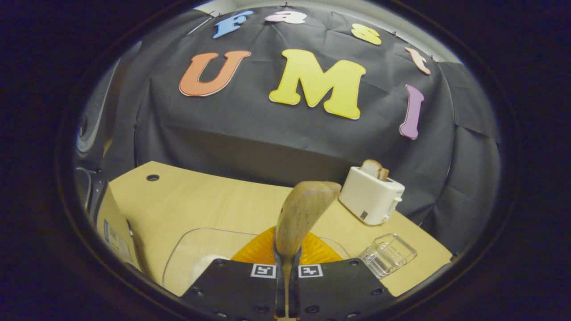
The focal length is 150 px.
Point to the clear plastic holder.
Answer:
(388, 253)

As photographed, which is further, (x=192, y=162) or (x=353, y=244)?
(x=192, y=162)

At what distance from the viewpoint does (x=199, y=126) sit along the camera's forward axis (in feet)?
1.726

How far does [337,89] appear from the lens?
46.5 cm

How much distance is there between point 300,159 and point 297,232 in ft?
1.611

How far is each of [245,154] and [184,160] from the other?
12.57 inches

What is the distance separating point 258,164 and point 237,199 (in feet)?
0.716

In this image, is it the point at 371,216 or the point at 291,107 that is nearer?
the point at 371,216

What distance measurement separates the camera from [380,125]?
19.23 inches

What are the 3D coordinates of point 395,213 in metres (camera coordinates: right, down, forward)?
(0.506, 0.202, 0.492)

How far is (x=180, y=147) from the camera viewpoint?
1.840ft

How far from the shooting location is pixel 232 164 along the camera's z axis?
58.1cm

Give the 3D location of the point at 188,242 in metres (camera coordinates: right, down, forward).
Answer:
(-0.172, 0.142, 0.196)

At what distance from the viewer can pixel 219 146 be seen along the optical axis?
0.555 metres

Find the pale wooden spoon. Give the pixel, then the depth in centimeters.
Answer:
[303,214], 8.5 centimeters

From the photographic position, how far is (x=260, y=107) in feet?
1.660

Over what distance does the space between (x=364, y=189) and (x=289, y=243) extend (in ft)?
1.458

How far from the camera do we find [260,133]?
534 mm
